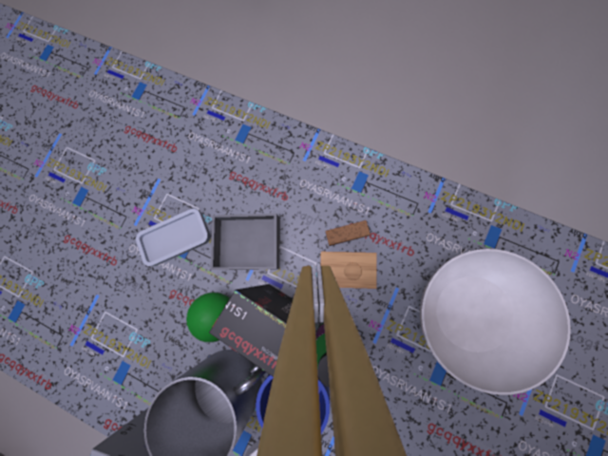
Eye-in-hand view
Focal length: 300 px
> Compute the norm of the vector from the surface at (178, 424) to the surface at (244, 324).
200 mm
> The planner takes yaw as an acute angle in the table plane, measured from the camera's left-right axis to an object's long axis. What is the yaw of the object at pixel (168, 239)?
23°
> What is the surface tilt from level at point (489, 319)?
0°
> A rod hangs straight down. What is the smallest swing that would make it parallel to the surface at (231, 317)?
90°
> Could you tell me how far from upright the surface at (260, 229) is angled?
90°
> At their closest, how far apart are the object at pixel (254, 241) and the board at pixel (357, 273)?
61 mm
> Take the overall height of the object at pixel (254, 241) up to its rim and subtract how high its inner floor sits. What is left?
27 mm
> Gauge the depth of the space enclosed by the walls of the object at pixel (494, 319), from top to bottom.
50 mm
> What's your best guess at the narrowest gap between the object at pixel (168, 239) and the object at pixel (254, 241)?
14 mm
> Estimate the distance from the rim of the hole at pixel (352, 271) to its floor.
6 mm
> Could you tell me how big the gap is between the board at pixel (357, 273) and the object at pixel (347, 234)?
8 mm
